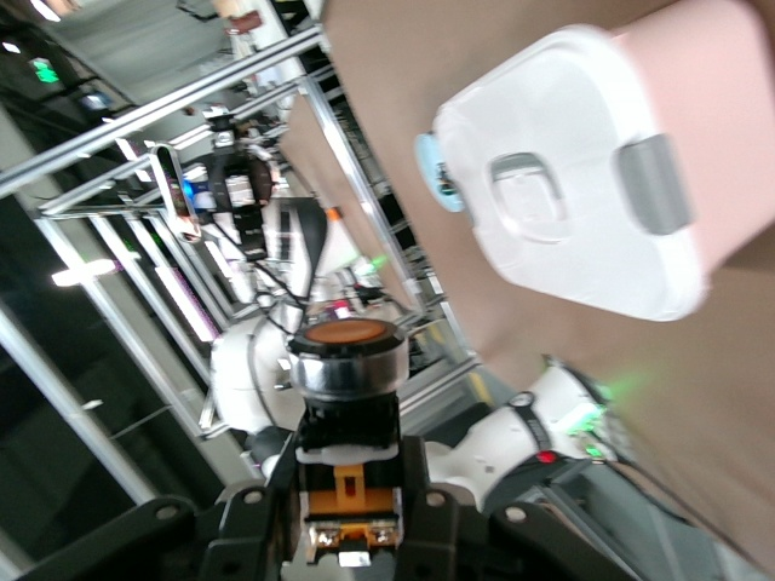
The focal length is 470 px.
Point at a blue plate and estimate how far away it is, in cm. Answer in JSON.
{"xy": [426, 157], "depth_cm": 105.1}
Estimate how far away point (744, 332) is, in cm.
50.0
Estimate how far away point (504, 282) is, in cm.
105.7
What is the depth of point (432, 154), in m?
1.002
